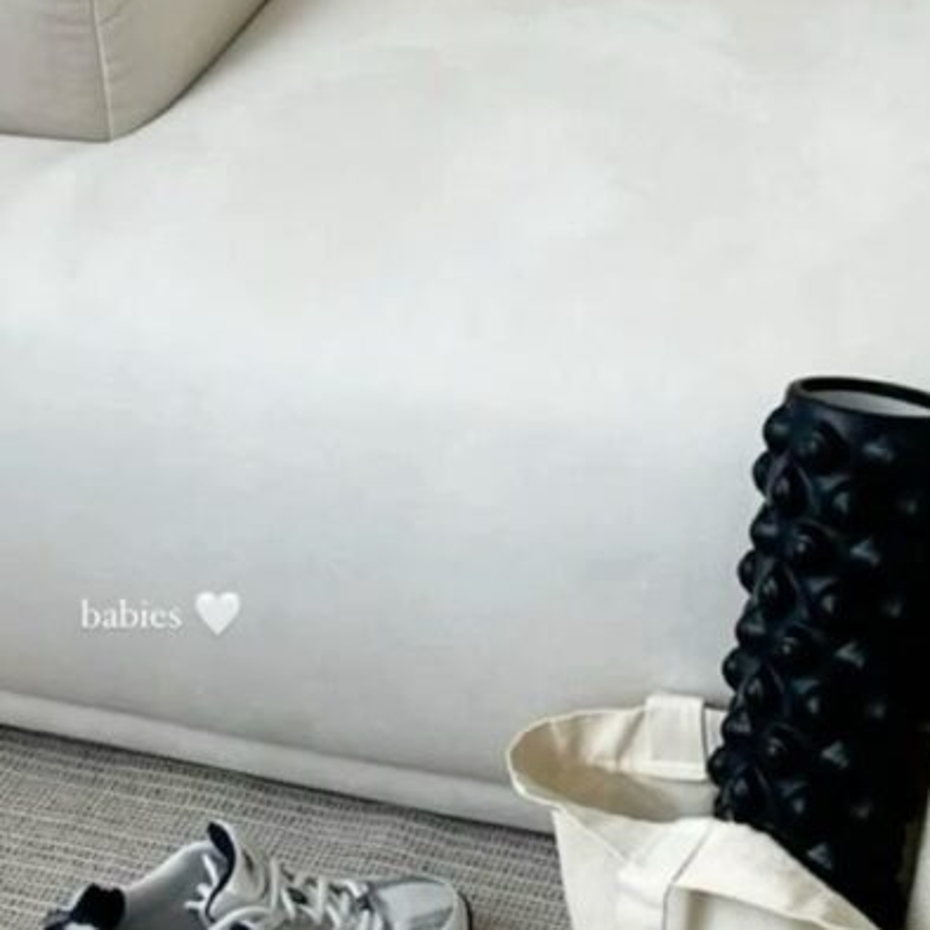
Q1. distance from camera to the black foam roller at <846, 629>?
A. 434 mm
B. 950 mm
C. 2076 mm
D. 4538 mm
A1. C.

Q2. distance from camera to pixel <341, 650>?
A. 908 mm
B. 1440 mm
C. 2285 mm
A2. C.

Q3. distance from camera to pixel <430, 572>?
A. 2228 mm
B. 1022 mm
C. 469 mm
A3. A.

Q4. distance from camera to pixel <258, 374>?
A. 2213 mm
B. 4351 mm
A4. A.

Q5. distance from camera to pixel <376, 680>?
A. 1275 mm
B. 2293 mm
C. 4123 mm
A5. B.

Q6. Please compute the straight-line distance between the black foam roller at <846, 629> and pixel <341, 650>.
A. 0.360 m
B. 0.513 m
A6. A.

